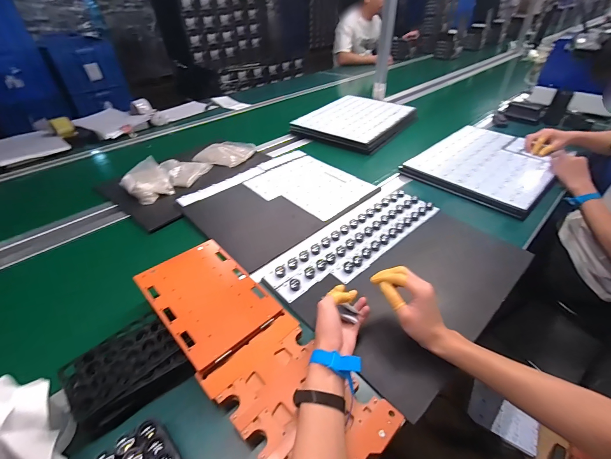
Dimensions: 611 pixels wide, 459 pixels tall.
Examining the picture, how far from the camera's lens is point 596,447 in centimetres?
34.4

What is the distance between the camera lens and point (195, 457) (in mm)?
397

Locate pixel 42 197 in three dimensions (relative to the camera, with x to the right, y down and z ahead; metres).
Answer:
(-0.983, -0.119, 1.100)

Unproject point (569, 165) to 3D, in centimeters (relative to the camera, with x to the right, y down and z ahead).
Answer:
(75.6, -18.2, 84.2)

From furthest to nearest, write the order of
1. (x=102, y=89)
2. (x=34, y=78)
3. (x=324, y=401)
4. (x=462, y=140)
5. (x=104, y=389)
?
(x=102, y=89)
(x=34, y=78)
(x=462, y=140)
(x=104, y=389)
(x=324, y=401)

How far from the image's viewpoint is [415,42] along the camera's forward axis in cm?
240.8

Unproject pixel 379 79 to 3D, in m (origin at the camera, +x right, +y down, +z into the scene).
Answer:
(0.334, -0.679, 1.331)

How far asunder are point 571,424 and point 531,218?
52.9 centimetres

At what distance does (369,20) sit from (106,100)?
6.557 ft

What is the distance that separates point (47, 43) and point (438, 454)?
2.784 meters

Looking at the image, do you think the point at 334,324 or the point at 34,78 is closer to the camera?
the point at 334,324

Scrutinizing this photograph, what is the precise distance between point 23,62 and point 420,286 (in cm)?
256.3

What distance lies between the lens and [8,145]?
1.072 m

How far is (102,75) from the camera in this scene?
2.064m

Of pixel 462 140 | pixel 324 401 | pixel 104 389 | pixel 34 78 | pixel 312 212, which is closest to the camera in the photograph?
pixel 324 401

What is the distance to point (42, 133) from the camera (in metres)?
1.164

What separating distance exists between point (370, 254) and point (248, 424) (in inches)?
15.75

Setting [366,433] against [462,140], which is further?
[462,140]

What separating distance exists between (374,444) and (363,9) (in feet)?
8.164

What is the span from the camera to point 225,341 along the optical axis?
1.505 feet

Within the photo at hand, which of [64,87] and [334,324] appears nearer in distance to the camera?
[334,324]

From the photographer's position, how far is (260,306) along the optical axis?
50.7 centimetres

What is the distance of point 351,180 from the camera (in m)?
0.918
